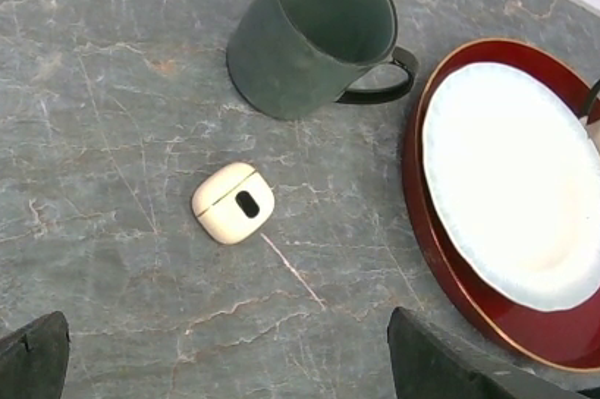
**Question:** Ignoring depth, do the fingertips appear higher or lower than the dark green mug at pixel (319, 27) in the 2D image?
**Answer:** lower

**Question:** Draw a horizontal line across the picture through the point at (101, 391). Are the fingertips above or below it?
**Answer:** above

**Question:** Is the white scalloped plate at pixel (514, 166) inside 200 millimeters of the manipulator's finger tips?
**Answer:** no

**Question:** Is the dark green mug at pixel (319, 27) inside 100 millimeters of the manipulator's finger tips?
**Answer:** no

